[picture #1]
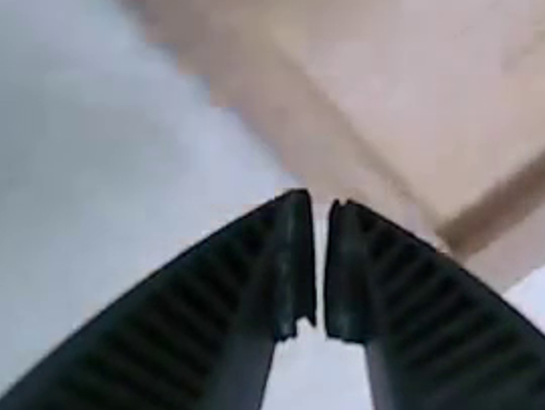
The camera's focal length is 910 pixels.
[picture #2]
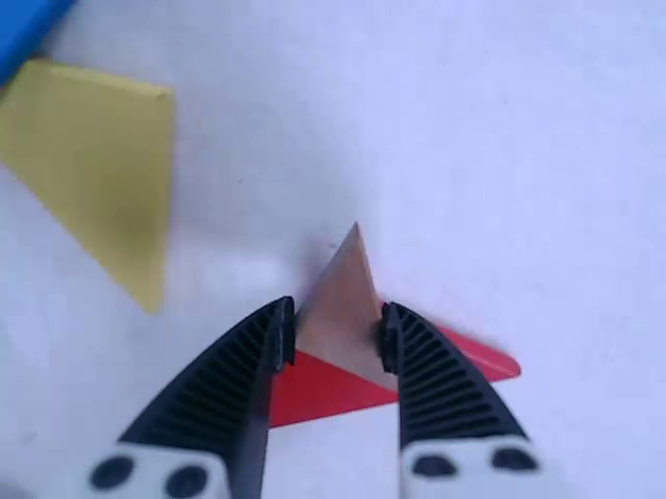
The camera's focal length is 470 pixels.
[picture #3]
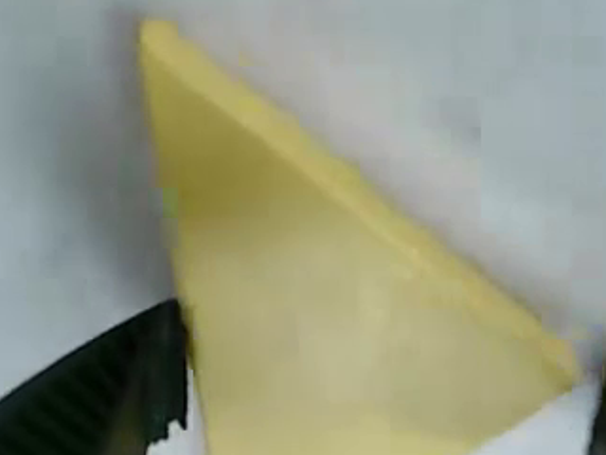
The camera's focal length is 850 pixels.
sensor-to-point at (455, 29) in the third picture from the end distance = 5.9 in
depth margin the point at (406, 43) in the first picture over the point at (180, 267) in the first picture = 1.4 in
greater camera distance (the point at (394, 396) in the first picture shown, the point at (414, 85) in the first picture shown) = the point at (414, 85) in the first picture shown
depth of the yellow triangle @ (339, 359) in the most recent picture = 4.7 in
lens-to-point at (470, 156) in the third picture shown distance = 4.1 in
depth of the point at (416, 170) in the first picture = 6.3 in
